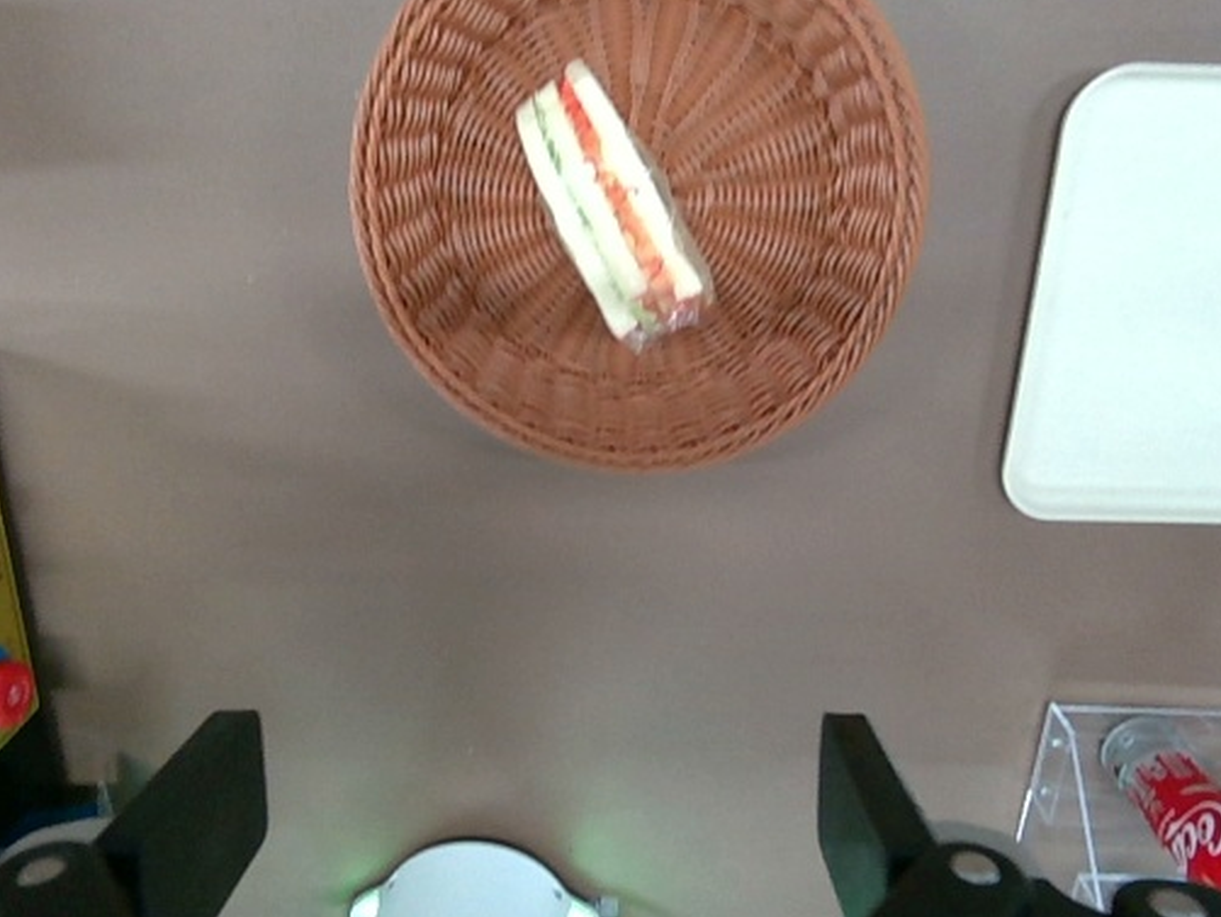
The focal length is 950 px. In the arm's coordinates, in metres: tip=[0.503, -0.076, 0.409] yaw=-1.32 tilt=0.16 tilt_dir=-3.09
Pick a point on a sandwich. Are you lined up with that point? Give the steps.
Sandwich: pixel (616, 198)
Where the gripper would land: (615, 293)
Error right in the image ≈ 0.004 m
Error up in the image ≈ 0.062 m
Image right, in the arm's axes = (cos(yaw), sin(yaw)) = (cos(-1.32), sin(-1.32)) = (0.248, -0.969)
Image up, in the arm's axes = (-sin(yaw), cos(yaw)) = (0.969, 0.248)
Move = error right × image right + error up × image up = 0.004 × (0.248, -0.969) + 0.062 × (0.969, 0.248) = (0.061, 0.011) m
Goal = tip + move = (0.503, -0.076) + (0.061, 0.011) = (0.564, -0.065) m
Length of the move = √(0.061² + 0.011²) = 0.062 m
Lined up (within 0.02 m)? 0.062 ≥ 0.02, so no
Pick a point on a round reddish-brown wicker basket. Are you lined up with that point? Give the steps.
Round reddish-brown wicker basket: pixel (446, 312)
Where the gripper would land: (615, 293)
Error right in the image ≈ -0.094 m
Error up in the image ≈ -0.005 m
Image right, in the arm's axes = (cos(yaw), sin(yaw)) = (cos(-1.32), sin(-1.32)) = (0.248, -0.969)
Image up, in the arm's axes = (-sin(yaw), cos(yaw)) = (0.969, 0.248)
Move = error right × image right + error up × image up = -0.094 × (0.248, -0.969) + (-0.005) × (0.969, 0.248) = (-0.028, 0.090) m
Goal = tip + move = (0.503, -0.076) + (-0.028, 0.090) = (0.475, 0.014) m
Length of the move = √((-0.028)² + 0.090²) = 0.094 m
Lined up (within 0.02 m)? 0.094 ≥ 0.02, so no
